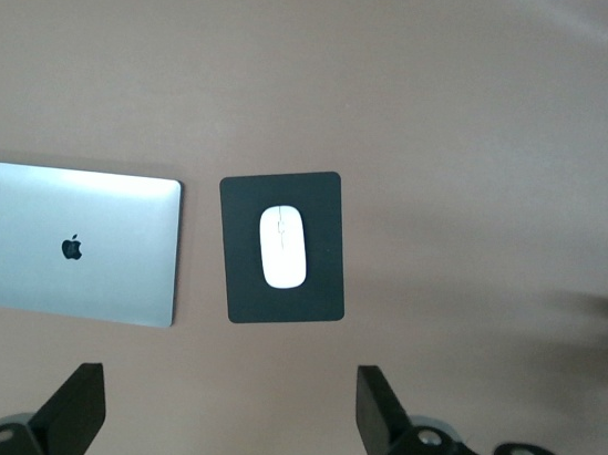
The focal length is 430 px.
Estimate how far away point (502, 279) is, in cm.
58.4
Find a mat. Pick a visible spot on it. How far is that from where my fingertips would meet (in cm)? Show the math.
Where the fingertips would meet: pixel (230, 387), depth ≈ 16.4 cm
Mat: pixel (244, 286), depth ≈ 60.9 cm
Forward = object depth - fingertip depth = 60.9 - 16.4 = 44.5 cm
Right of the fingertips ≈ -0.8 cm
Down from the fingertips ≈ 2.4 cm
Straight-line distance = √(forward² + right² + down²) = √(44.5² + (-0.8)² + 2.4²) = 44.6 cm
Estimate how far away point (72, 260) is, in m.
0.612
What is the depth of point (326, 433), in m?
0.632
